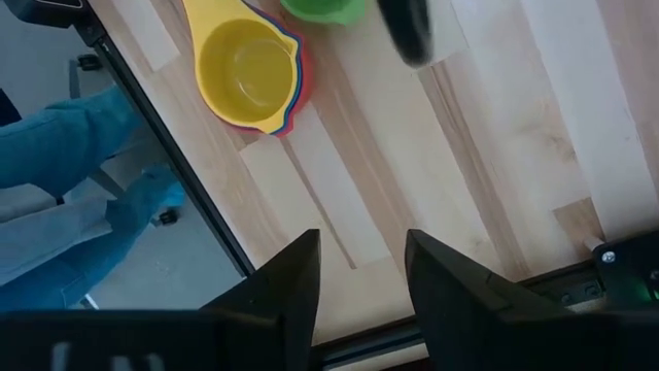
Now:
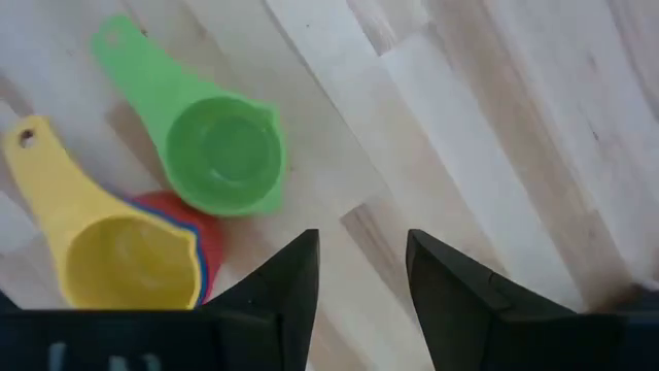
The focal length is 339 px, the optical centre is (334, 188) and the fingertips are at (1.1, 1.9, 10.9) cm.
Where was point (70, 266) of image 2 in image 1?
[203, 59]
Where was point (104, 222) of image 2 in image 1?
[232, 25]
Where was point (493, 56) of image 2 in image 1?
out of view
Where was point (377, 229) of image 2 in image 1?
[450, 85]
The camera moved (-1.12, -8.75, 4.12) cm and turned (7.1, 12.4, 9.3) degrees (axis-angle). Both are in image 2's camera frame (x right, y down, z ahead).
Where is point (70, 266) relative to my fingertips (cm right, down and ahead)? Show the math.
In image 1: (203, 59)
Lens distortion: small
Corrected for the turn = (203, 59) rotated by (-7.1, -12.4, -9.3) degrees = (98, 123)
Disparity in y = 123 − 266 = -143 px
Pixels from centre = 123 − 188 = -65 px
Depth = (focal length × move down − pixels from centre × move ahead) / disparity = (339 × (-8.75) − (-65) × 4.12) / (-143) = (-2966.25 − (-267.8)) / (-143) = -2698.45 / (-143) = 18.9 cm
Right of the camera ≈ -15.0 cm
Down from the camera ≈ 4.4 cm
From the fingertips = (right, down, depth) − fingertips = (-15.0, 4.4, 18.9) − (1.1, 1.9, 10.9) = (-16.1, 2.5, 8.0) cm
Would closing now pinch that exact spot? no
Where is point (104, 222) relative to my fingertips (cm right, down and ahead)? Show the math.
In image 1: (232, 25)
Lens distortion: small
Corrected for the turn = (232, 25) rotated by (-7.1, -12.4, -9.3) degrees = (129, 86)
Disparity in y = 86 − 222 = -136 px
Pixels from centre = 86 − 188 = -102 px
Depth = (focal length × move down − pixels from centre × move ahead) / disparity = (339 × (-8.75) − (-102) × 4.12) / (-136) = (-2966.25 − (-420.24)) / (-136) = -2546.01 / (-136) = 18.7 cm
Right of the camera ≈ -12.9 cm
Down from the camera ≈ 1.9 cm
From the fingertips = (right, down, depth) − fingertips = (-12.9, 1.9, 18.7) − (1.1, 1.9, 10.9) = (-14.0, 0.0, 7.8) cm
Would closing now pinch that exact spot? no
